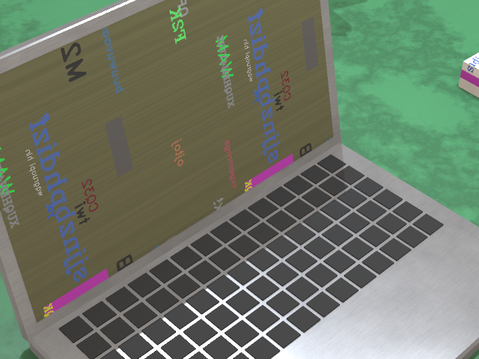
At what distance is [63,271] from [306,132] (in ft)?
0.75

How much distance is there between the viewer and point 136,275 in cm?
64.9

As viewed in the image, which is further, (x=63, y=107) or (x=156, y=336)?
(x=156, y=336)

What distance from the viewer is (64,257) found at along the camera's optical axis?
0.60 meters

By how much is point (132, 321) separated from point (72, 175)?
105 mm

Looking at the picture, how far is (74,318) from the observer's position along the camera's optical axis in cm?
61.8

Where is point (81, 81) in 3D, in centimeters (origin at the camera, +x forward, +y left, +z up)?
(57.2, 9.5, 5.9)

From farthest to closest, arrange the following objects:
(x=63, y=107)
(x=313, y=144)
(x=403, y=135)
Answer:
(x=403, y=135) → (x=313, y=144) → (x=63, y=107)

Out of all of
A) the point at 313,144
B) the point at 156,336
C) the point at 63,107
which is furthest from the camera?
the point at 313,144

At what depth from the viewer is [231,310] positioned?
2.054 ft

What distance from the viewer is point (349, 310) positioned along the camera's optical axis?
0.63 m

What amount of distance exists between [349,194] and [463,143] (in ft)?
0.43

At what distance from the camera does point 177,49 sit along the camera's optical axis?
24.24 inches

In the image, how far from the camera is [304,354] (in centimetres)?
59.9

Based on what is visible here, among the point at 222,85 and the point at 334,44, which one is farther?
the point at 334,44

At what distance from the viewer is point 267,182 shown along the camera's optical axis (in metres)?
0.72

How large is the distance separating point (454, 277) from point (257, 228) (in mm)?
144

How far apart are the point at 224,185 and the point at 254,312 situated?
4.18 inches

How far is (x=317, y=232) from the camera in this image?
2.244ft

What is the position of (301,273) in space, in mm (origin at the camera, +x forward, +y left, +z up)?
(653, -43, -65)

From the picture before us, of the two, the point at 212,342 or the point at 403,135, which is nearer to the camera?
the point at 212,342

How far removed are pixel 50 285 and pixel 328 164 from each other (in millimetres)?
249

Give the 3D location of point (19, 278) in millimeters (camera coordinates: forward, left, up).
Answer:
(585, 136, -62)
